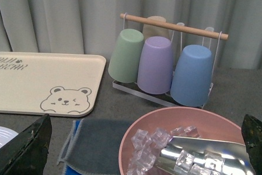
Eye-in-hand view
**Question:** The scoop at [193, 159]: how do the jaws need to move on all three axes to get there? Report lengths in inches.
**Answer:** right 3.4 inches, down 7.7 inches, forward 5.3 inches

